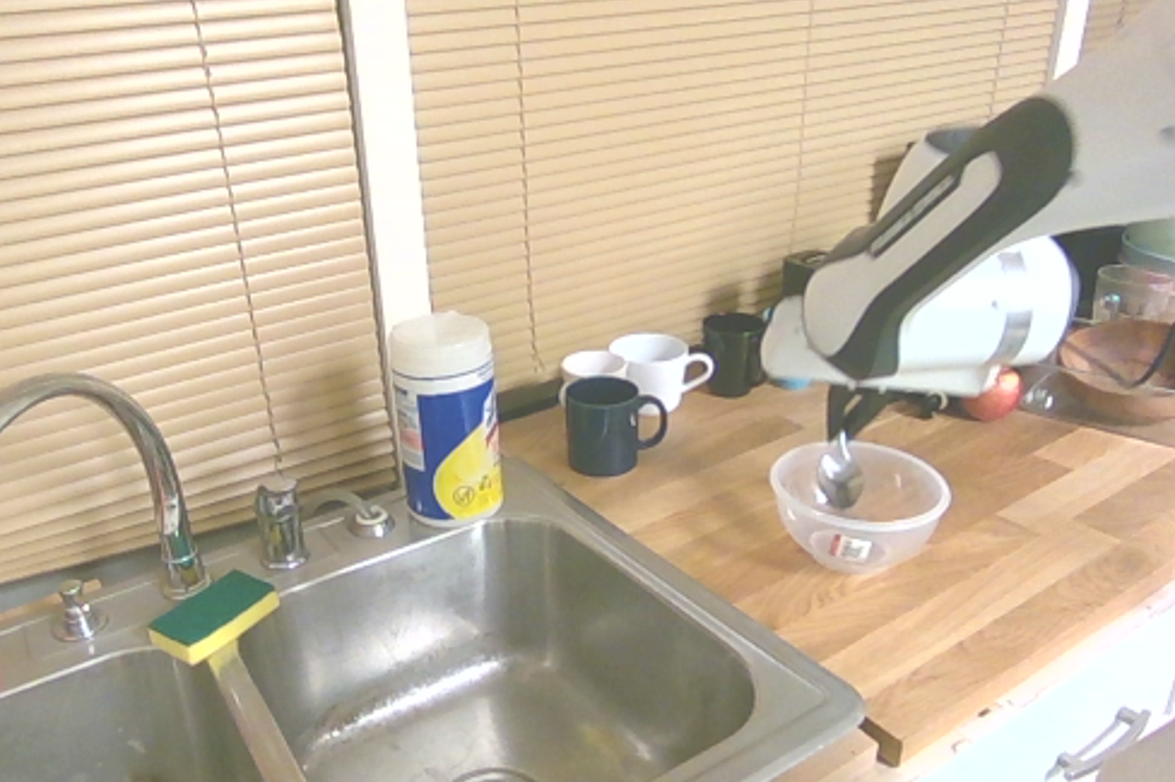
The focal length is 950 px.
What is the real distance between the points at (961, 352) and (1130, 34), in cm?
23.0
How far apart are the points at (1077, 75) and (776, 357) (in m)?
0.380
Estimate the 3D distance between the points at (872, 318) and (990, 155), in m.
0.133
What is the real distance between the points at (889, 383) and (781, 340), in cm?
11.2
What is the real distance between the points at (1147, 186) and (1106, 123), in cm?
3.7
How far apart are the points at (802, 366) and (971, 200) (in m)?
0.328
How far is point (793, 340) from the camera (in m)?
0.831
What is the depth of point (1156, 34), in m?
0.454
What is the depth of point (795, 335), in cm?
82.6
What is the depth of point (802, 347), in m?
0.839
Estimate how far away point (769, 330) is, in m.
0.845
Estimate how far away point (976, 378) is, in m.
0.833
